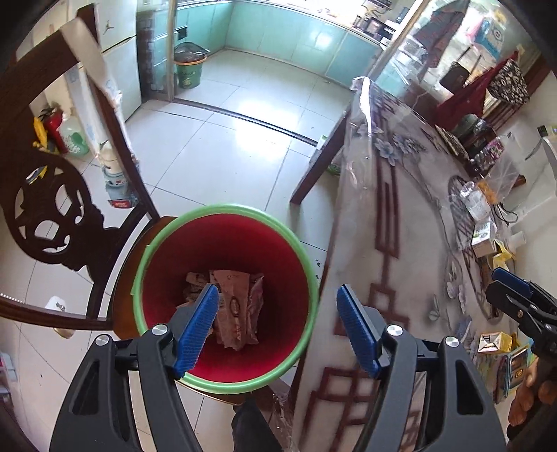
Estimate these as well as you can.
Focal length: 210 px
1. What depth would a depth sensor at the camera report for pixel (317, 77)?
193.5 cm.
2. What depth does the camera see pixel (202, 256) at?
37.2 cm.
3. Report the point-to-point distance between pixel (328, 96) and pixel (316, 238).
158.9 cm.
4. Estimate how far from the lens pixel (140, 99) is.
109.8 cm.
